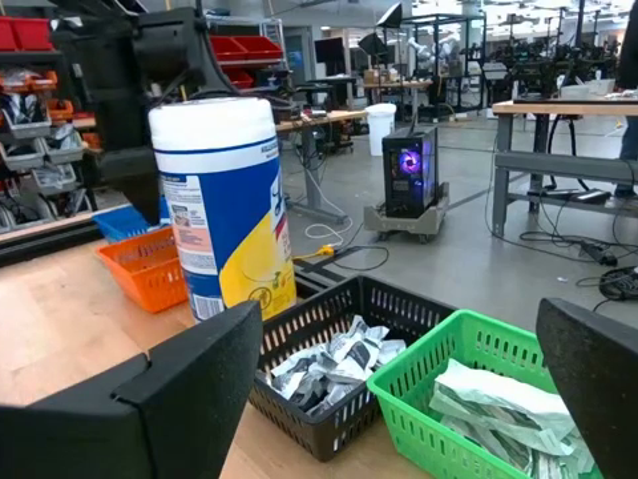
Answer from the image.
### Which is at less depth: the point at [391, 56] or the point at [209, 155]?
point at [209, 155]

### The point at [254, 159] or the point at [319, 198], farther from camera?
point at [319, 198]

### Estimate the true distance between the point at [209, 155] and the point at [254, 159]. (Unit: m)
0.03

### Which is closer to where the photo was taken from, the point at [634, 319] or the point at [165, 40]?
point at [165, 40]

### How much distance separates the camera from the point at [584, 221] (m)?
2.70

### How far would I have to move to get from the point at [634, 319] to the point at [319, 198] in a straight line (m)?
2.09

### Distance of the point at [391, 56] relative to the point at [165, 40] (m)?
4.49

